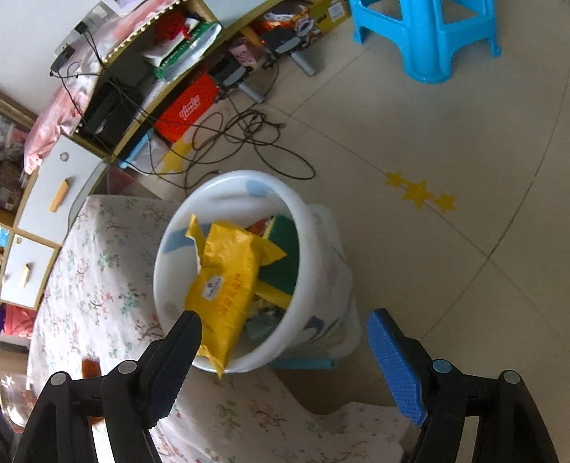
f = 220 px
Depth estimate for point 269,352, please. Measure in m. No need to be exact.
0.17 m
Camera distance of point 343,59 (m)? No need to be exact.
0.63 m
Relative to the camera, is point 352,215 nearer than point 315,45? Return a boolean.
true
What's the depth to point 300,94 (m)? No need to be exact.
0.64 m
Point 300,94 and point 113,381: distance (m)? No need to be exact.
0.77 m
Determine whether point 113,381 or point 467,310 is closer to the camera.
point 113,381
